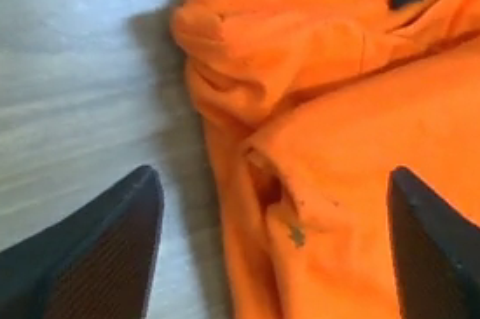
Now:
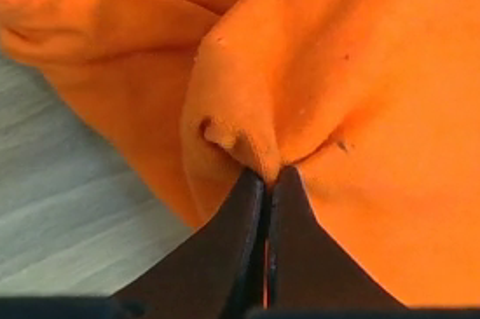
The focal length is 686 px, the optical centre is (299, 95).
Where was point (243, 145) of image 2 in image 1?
moved
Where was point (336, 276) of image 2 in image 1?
on the gripper
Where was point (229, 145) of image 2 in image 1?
moved
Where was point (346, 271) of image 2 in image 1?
on the gripper
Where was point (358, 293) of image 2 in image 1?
on the gripper
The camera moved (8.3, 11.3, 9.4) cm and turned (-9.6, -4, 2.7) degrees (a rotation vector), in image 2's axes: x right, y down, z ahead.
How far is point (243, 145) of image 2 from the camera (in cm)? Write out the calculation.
Same point in image 1: it moved, so can't triangulate
Estimated depth ~ 13.7 cm
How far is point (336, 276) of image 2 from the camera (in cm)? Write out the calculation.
Same point in image 1: it moves with the camera, so can't triangulate
Estimated depth ~ 8.6 cm
